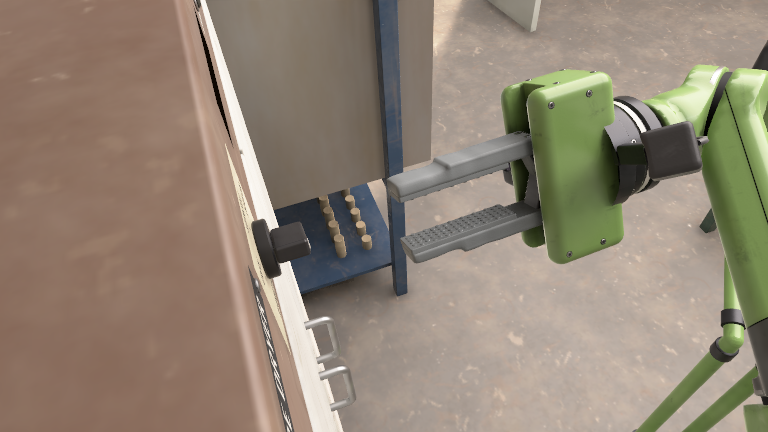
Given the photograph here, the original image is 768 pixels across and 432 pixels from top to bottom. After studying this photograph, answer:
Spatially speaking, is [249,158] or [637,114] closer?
[637,114]

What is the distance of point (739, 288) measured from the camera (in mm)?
312

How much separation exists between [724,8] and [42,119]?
12.678 ft

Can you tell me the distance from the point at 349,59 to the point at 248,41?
240mm

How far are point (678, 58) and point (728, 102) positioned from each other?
3.031 metres

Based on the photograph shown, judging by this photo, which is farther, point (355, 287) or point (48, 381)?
point (355, 287)

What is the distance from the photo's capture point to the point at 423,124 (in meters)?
1.522

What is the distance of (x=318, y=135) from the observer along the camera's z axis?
1.409m

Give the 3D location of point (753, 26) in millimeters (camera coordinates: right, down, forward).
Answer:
(2108, -1081, 3073)

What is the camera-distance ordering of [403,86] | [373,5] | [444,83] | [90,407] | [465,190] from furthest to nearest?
1. [444,83]
2. [465,190]
3. [403,86]
4. [373,5]
5. [90,407]

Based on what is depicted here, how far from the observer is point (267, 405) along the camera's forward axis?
0.162 metres

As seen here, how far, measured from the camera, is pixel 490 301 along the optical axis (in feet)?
6.631

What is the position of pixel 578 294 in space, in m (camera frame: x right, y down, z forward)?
(0.730, 0.294, 2.021)

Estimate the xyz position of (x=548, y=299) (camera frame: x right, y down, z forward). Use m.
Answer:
(0.615, 0.312, 2.014)

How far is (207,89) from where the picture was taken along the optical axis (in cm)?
29.6

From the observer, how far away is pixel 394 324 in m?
1.981

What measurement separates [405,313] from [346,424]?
452mm

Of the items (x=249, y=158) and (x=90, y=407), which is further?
(x=249, y=158)

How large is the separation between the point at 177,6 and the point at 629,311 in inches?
78.48

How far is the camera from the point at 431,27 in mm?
1297

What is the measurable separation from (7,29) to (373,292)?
5.969ft

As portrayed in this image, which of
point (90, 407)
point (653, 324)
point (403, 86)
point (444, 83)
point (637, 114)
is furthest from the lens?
point (444, 83)

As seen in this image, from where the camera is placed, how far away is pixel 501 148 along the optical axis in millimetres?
313
